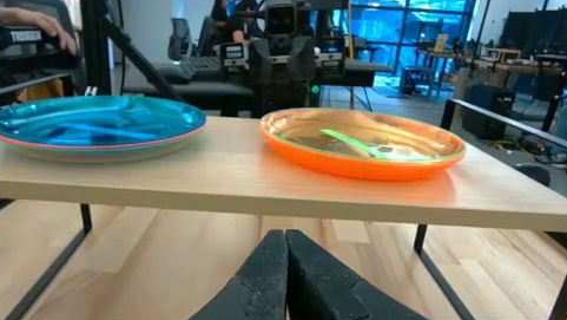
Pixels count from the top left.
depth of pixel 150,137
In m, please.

0.293

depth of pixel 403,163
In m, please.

0.250

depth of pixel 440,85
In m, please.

5.454

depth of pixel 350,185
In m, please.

0.251

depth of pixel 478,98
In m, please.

4.722

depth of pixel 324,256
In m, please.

0.085

